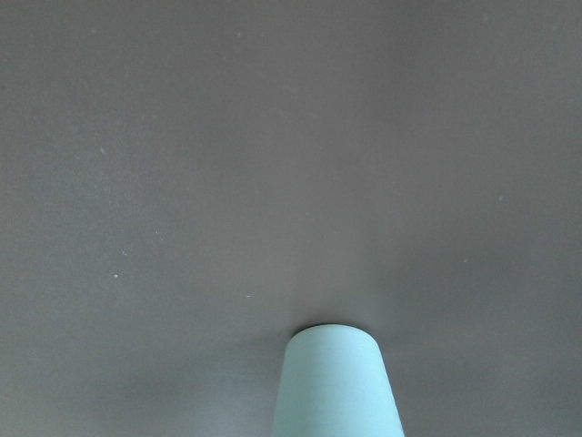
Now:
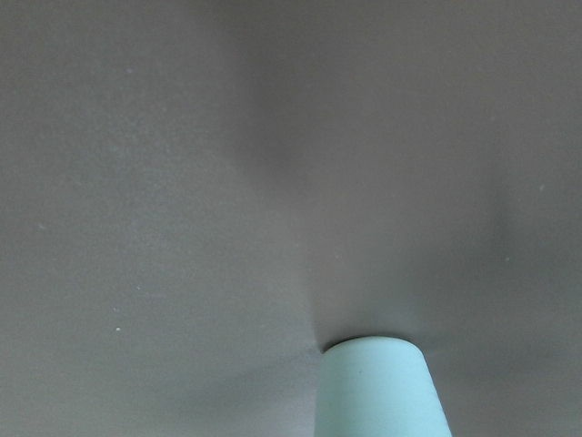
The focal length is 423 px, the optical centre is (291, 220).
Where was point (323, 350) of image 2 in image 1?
[291, 335]
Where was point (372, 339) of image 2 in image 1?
[337, 328]
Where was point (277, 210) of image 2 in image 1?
[303, 171]
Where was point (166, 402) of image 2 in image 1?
[114, 379]
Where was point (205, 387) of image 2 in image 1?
[162, 364]
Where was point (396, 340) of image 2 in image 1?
[360, 332]
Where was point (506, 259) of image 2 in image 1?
[467, 260]
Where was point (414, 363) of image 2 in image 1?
[371, 354]
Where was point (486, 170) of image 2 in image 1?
[470, 170]
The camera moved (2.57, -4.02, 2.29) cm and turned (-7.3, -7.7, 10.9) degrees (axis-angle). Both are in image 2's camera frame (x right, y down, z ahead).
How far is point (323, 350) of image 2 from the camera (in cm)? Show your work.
Match in image 1: (291, 335)
Lens distortion: small
Corrected for the turn = (291, 335) rotated by (7.3, 7.7, -10.9) degrees = (364, 273)
Parallax in y = 273 - 350 = -77 px
Pixels from centre = 273 - 220 = 53 px
Depth = (focal length · move down - pixels from centre · move ahead) / parallax = (423 · (-4.02) - 53 · 2.29) / (-77) = (-1700.46 - 121.37) / (-77) = -1821.83 / (-77) = 23.7 cm
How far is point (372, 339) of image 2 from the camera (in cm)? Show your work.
Match in image 1: (337, 328)
Lens distortion: small
Corrected for the turn = (337, 328) rotated by (7.3, 7.7, -10.9) degrees = (409, 258)
Parallax in y = 258 - 339 = -81 px
Pixels from centre = 258 - 220 = 38 px
Depth = (focal length · move down - pixels from centre · move ahead) / parallax = (423 · (-4.02) - 38 · 2.29) / (-81) = (-1700.46 - 87.02) / (-81) = -1787.48 / (-81) = 22.1 cm
